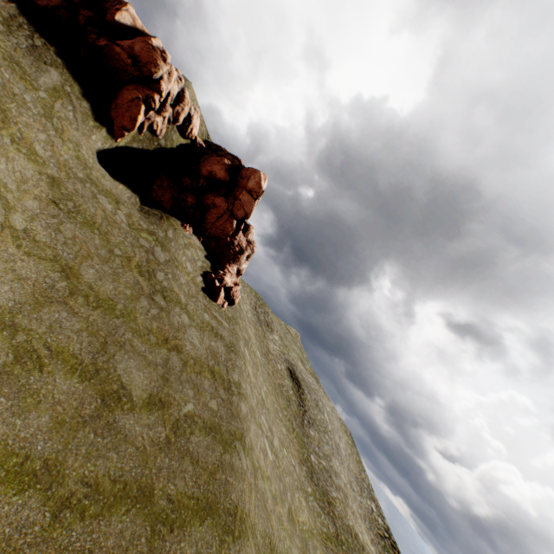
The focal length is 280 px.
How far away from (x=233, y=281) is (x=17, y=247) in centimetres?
1611

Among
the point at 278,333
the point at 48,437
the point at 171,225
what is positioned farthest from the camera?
the point at 278,333

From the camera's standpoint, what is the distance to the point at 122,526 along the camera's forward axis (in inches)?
322

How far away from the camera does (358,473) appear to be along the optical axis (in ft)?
150

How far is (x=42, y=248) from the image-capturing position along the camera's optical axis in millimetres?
10617

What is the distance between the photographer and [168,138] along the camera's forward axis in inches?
842

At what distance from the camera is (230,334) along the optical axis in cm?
2002

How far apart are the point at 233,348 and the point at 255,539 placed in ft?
32.2

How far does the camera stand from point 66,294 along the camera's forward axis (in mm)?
10688

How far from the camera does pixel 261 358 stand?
34.6 m

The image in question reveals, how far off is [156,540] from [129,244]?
12831 mm

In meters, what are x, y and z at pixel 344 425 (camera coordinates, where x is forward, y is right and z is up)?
(54.41, 13.18, -29.16)

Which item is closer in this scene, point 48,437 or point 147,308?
point 48,437

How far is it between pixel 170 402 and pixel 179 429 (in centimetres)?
117

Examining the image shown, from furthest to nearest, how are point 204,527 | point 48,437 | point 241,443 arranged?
point 241,443 → point 204,527 → point 48,437

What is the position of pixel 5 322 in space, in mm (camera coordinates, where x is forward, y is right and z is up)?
(8430, -8258, -1383)

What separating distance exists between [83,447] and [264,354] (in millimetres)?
29195

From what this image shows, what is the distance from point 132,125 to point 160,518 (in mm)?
20218

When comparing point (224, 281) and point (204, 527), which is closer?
point (204, 527)

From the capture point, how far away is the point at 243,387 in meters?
17.8

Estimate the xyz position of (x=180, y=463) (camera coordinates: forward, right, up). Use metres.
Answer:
(10.85, -3.78, -7.31)

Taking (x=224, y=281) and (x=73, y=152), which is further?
(x=224, y=281)

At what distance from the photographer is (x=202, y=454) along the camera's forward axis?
468 inches
